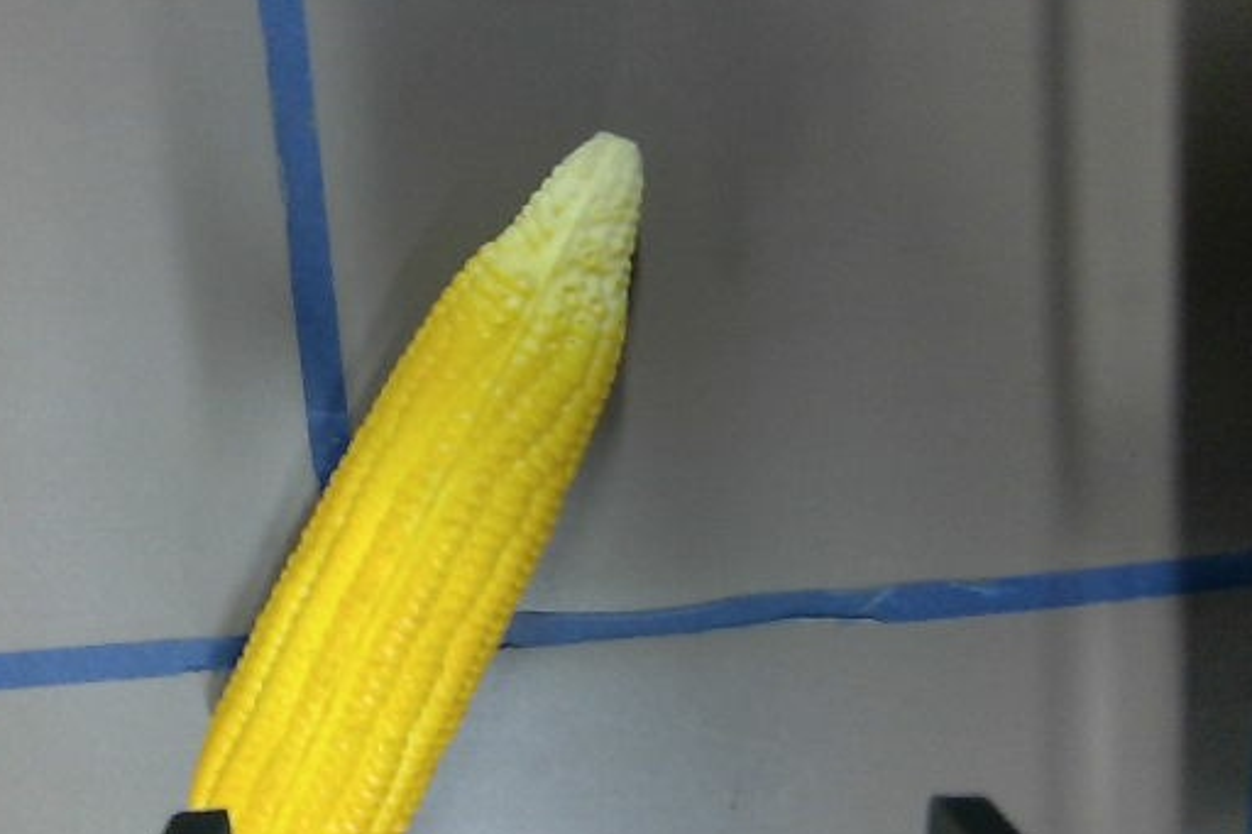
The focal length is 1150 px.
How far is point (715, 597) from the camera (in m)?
0.304
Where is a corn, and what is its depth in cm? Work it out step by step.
Location: (397, 590)
Endpoints: (334, 478), (528, 576)
Size in the image = √((528 − 334)² + (576 − 478)²) = 217 px
Real size ≈ 4.9 cm
Depth = focal length × real size ÷ size in the image = 1150 × 4.9 ÷ 217 = 26.0 cm
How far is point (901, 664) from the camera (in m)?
0.312
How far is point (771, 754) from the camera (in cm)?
31.7
